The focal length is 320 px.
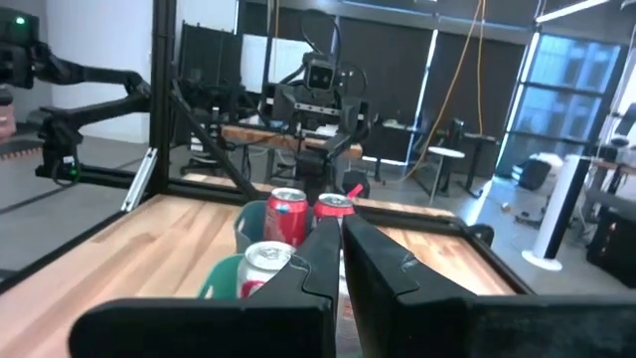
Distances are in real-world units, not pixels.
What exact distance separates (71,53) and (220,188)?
415.5 cm

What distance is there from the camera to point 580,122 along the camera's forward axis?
152.31 inches

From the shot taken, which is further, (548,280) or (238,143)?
(548,280)

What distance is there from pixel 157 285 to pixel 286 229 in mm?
194

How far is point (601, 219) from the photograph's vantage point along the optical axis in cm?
269.2

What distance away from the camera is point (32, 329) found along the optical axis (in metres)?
0.343

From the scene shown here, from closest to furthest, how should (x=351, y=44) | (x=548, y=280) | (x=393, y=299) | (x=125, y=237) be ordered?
(x=393, y=299) → (x=125, y=237) → (x=548, y=280) → (x=351, y=44)

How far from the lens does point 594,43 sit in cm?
378.0

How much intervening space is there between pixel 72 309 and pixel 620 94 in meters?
5.037

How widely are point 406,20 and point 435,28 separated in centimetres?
34.9

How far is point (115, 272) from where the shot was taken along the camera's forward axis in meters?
0.455

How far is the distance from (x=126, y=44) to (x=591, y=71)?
17.982 ft

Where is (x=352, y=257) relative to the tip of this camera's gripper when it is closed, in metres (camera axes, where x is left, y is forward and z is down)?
(0.001, -0.020, 0.003)

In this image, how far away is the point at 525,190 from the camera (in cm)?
403.9

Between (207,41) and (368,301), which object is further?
(207,41)

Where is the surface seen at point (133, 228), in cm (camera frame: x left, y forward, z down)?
(33.8, 58.3, 9.0)

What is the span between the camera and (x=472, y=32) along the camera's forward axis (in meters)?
3.732

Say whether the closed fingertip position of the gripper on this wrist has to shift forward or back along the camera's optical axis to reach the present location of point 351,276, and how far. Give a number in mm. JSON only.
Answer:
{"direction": "back", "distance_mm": 18}

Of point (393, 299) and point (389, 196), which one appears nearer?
point (393, 299)

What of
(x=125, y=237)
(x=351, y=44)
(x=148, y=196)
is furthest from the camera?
(x=351, y=44)

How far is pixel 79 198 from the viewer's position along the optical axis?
2642mm

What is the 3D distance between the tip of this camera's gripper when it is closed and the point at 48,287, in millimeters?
480

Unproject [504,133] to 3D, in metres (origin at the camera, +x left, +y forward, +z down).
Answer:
(-2.255, 3.900, -0.551)

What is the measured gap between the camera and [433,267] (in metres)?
0.608

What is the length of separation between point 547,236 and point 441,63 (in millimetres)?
2197

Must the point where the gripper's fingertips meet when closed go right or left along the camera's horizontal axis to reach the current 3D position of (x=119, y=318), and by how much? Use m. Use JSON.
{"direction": "left", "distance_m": 0.032}

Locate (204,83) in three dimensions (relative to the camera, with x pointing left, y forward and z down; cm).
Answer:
(77.2, 215.8, -64.4)
